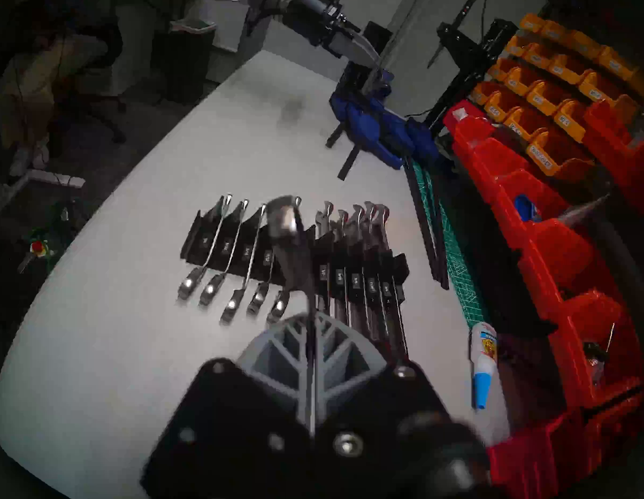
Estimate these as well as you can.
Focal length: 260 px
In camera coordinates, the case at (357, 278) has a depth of 262 mm.
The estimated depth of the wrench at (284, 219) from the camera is 84 mm.
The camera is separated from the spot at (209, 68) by 2067 mm.
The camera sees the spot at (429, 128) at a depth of 663 mm.
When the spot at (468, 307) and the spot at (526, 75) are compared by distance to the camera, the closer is the spot at (468, 307).
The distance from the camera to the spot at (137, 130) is 1494 mm.
